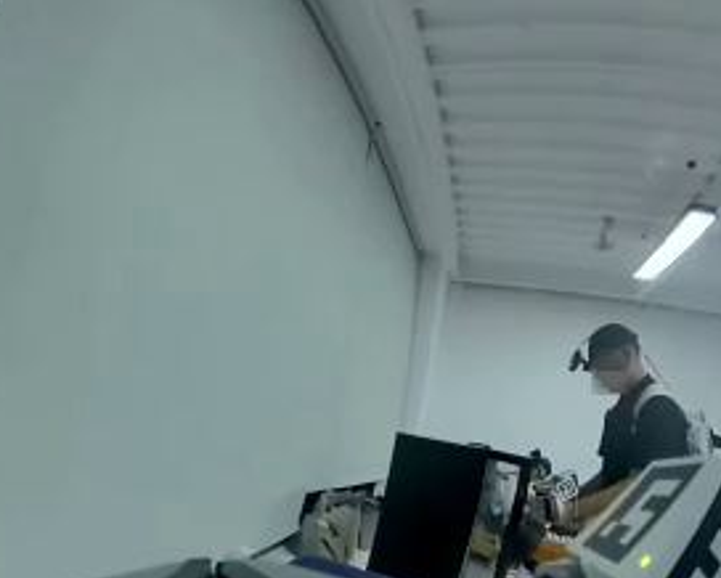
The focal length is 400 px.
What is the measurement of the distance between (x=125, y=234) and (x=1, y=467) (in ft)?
1.565

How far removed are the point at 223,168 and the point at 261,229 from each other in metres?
0.238

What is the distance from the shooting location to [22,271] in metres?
0.456

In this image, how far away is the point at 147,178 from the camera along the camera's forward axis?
720mm

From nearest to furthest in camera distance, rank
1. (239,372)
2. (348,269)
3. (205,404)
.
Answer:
1. (205,404)
2. (239,372)
3. (348,269)

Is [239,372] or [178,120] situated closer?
[178,120]

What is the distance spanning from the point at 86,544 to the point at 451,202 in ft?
11.705

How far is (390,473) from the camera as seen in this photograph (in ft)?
5.207

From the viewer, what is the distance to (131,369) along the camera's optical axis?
675 millimetres

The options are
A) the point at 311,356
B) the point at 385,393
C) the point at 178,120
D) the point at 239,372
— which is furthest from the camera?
the point at 385,393

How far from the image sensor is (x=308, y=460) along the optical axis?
1649 mm

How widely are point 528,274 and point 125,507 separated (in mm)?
4726

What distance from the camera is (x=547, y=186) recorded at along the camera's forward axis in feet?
10.727

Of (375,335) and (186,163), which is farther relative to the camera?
(375,335)

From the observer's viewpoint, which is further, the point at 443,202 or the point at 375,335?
the point at 443,202

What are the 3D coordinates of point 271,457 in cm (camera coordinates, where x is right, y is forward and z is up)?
(-28.7, 129.6, -58.8)

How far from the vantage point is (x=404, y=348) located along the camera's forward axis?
11.553 feet

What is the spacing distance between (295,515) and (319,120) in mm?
1666

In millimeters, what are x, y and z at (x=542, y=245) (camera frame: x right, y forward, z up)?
(1816, 4185, 459)

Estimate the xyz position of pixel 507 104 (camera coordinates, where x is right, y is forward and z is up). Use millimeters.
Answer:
(934, 2520, 1122)

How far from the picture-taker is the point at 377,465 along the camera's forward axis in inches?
115.83

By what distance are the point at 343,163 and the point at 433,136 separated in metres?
1.086

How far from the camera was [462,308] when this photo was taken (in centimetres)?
481.9
